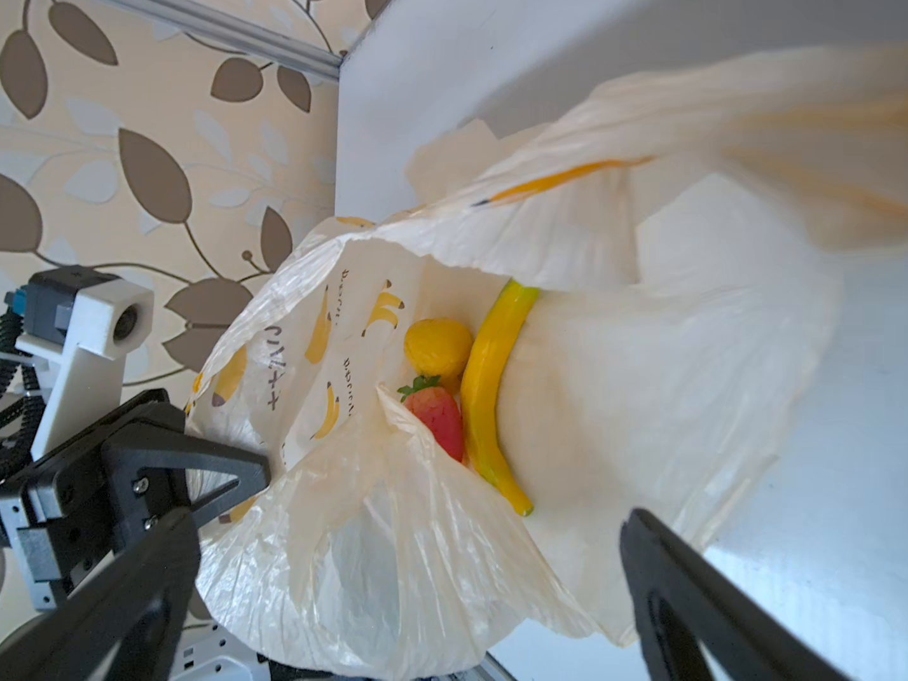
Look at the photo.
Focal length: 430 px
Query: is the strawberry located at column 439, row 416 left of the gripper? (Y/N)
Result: N
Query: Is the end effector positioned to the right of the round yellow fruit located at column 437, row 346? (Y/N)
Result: N
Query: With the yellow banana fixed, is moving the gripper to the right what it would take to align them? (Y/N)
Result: Y
